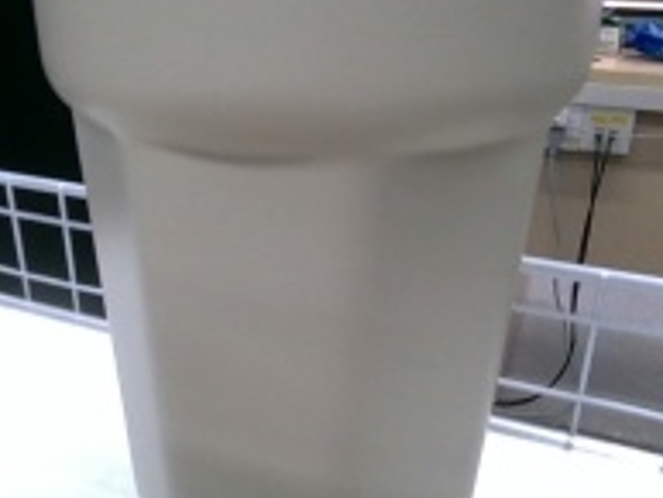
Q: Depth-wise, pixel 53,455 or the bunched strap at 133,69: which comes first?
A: The camera can't see the bunched strap from here.
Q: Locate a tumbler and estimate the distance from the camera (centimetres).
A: 321,269, 10.6cm
